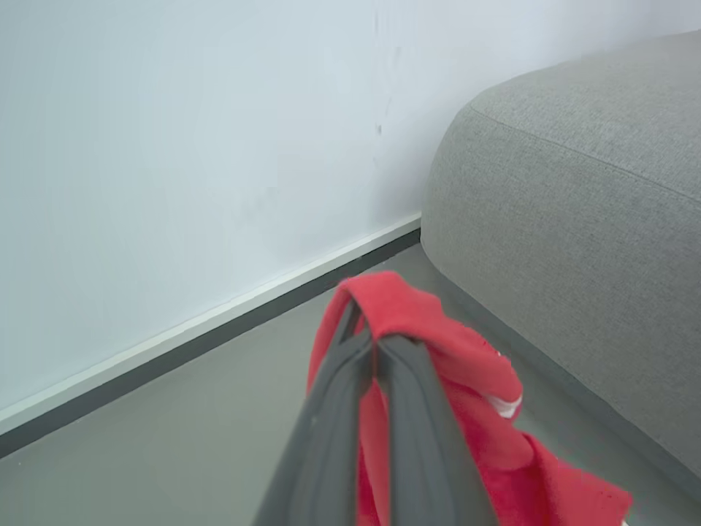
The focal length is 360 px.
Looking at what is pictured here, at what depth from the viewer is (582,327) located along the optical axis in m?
0.330

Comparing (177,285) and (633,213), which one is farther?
(177,285)

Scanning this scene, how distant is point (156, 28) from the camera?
1.040ft

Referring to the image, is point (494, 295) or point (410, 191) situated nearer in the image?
point (494, 295)

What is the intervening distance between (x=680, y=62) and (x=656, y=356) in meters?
0.366

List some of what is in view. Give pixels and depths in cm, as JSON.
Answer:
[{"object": "white skirting board", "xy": [158, 341], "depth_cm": 47.0}]

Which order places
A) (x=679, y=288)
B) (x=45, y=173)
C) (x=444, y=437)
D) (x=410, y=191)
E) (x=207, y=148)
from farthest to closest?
(x=410, y=191) > (x=207, y=148) > (x=45, y=173) > (x=679, y=288) > (x=444, y=437)

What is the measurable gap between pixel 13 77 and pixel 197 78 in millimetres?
143

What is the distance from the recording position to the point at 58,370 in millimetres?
422

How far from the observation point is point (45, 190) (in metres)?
0.331

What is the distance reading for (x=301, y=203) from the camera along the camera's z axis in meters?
0.499

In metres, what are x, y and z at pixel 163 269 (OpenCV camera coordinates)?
(-0.224, 0.008, 0.434)

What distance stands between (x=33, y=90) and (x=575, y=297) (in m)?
0.511

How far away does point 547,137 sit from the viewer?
1.084ft

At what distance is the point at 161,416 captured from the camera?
458 millimetres

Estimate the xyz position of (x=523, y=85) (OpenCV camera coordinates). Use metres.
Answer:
(0.195, -0.201, 0.387)

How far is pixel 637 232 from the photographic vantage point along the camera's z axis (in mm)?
273

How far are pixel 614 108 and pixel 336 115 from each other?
12.09 inches
